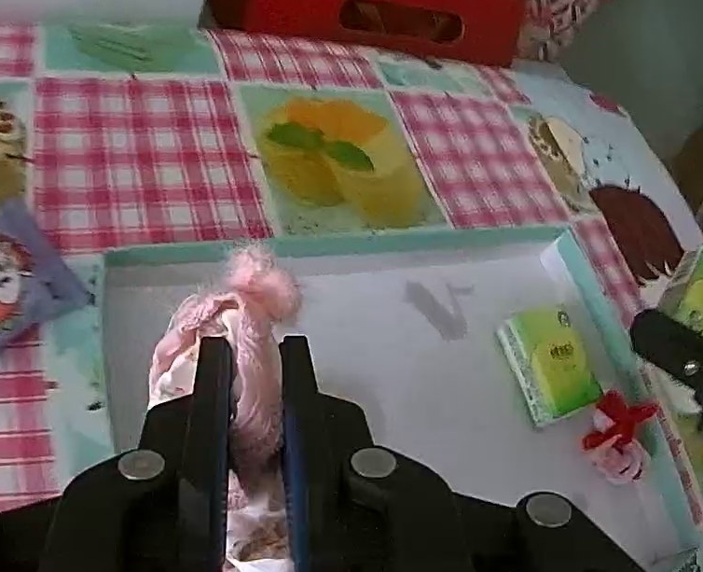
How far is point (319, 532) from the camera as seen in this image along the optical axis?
0.072 m

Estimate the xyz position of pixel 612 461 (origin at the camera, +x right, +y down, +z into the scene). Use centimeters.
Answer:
(14.8, 10.0, 28.8)

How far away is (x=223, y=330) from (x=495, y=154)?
34.8cm

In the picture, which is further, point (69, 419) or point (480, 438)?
point (480, 438)

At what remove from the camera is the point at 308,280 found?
0.288 metres

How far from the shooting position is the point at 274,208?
1.002 ft

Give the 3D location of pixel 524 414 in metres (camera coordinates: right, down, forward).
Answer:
(0.097, 0.072, 0.302)

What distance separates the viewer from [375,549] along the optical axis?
0.236ft

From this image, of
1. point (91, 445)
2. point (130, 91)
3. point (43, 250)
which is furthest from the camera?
point (130, 91)

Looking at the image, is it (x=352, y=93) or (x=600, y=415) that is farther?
(x=352, y=93)

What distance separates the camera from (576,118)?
50.5cm

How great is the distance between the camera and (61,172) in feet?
0.851

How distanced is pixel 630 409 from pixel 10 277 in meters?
0.328

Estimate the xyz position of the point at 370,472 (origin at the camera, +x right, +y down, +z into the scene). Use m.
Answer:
(0.003, 0.027, 0.079)

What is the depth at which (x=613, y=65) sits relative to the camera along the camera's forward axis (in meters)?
1.103

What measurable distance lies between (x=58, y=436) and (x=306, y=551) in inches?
6.81

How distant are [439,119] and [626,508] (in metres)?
0.295

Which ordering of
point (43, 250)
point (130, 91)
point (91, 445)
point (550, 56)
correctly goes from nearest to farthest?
point (91, 445)
point (43, 250)
point (130, 91)
point (550, 56)

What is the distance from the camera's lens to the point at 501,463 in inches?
11.04

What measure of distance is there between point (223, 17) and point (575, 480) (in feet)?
1.477

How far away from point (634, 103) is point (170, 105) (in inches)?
51.07

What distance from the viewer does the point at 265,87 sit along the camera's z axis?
0.349m
